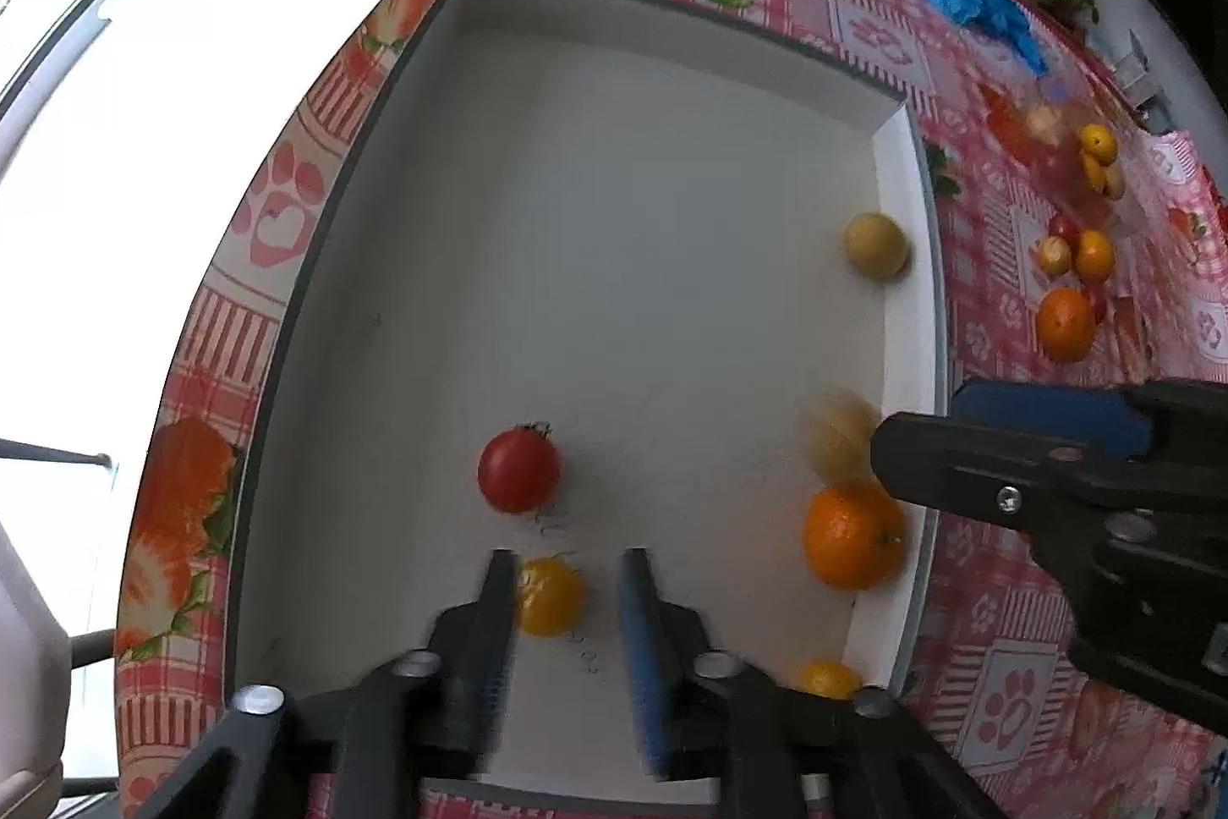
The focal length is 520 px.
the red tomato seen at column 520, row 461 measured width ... 2.5 centimetres.
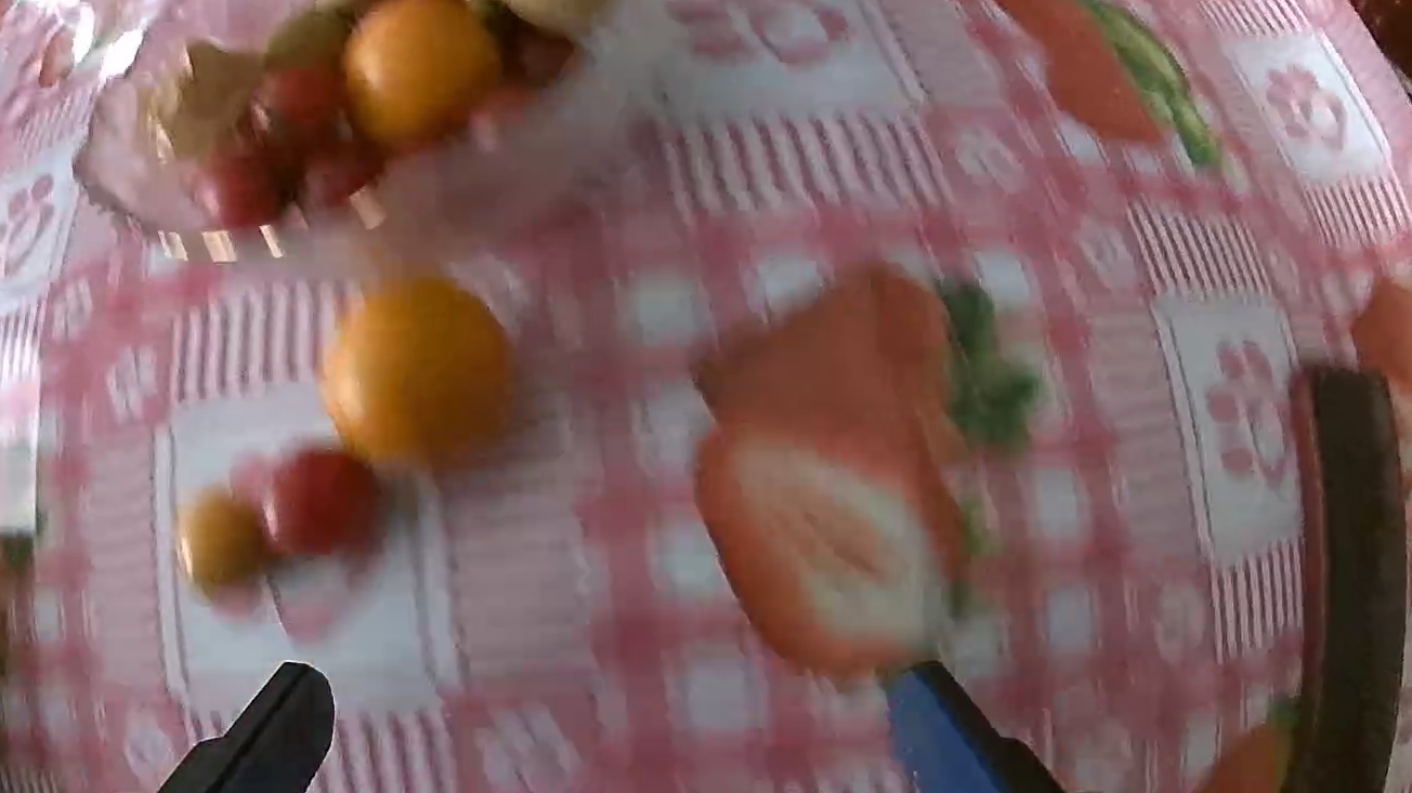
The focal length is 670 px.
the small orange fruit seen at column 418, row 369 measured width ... 3.9 centimetres.
